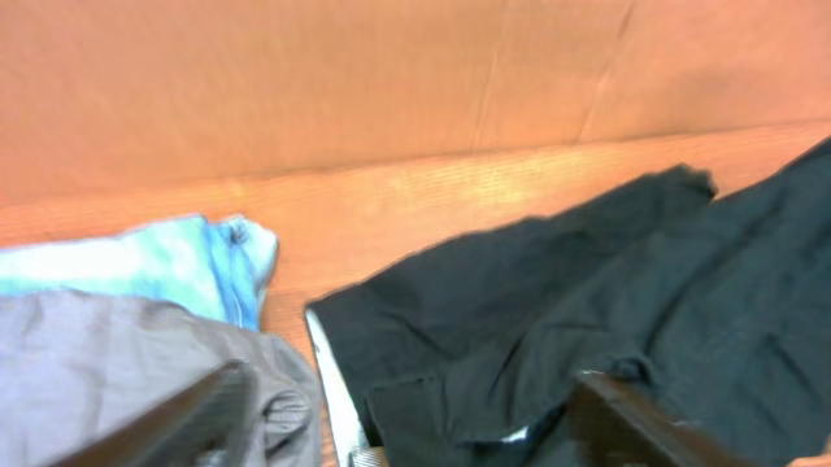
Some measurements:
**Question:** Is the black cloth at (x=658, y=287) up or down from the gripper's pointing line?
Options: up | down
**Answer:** down

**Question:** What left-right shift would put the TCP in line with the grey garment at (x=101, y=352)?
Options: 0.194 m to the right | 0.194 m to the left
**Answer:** 0.194 m to the left

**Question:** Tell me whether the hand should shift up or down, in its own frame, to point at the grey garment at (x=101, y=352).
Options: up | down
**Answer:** down

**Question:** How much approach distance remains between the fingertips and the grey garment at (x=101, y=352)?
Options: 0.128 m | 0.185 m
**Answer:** 0.128 m

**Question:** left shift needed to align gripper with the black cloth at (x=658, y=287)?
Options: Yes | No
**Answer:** No

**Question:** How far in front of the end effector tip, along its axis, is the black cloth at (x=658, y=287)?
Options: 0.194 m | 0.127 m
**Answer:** 0.194 m

